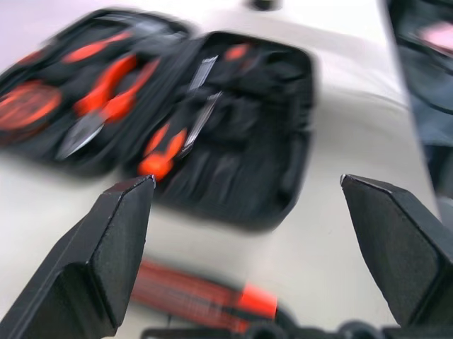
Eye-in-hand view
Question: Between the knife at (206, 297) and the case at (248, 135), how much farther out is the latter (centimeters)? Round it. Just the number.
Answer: 8

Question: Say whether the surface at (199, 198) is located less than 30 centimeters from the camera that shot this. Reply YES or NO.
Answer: YES.

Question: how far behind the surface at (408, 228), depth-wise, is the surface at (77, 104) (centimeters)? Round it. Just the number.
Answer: 18

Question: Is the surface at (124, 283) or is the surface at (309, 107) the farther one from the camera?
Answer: surface at (309, 107)

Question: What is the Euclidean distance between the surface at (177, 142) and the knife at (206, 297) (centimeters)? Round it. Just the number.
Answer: 12

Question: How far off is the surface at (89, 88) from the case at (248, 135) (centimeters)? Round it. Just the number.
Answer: 16

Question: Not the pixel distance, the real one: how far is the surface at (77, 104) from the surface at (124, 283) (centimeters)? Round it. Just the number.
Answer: 23

